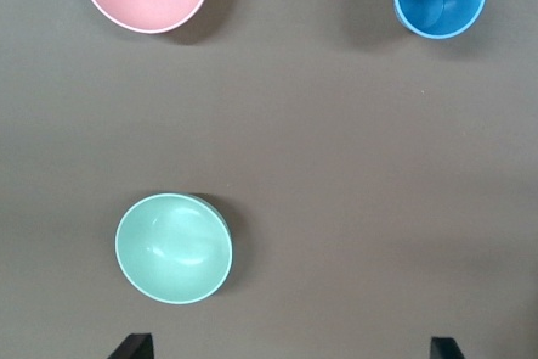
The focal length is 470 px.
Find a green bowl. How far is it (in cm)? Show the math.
Location: (174, 246)
Edge pixels: (115, 248), (231, 248)
Size in pixels = 231 - 115 = 116 px
Actual size ~ 13.4 cm
Depth = focal length * actual size / size in pixels = 470 * 13.4 / 116 = 54.3 cm
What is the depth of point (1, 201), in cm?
57.9
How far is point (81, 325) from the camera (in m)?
0.619
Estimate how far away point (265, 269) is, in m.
0.599
